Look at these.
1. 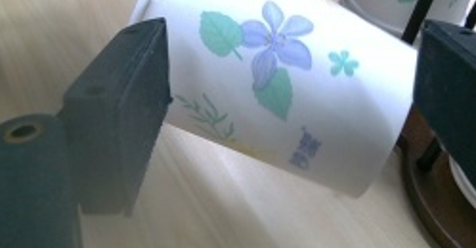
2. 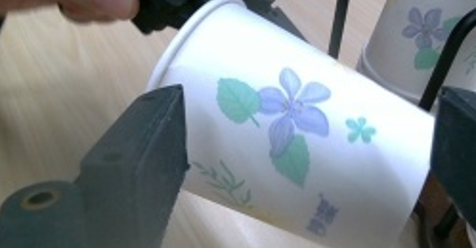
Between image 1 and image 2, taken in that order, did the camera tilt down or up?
Up
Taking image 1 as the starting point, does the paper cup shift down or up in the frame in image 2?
Down
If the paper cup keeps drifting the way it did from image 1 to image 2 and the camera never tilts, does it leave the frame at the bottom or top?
Bottom
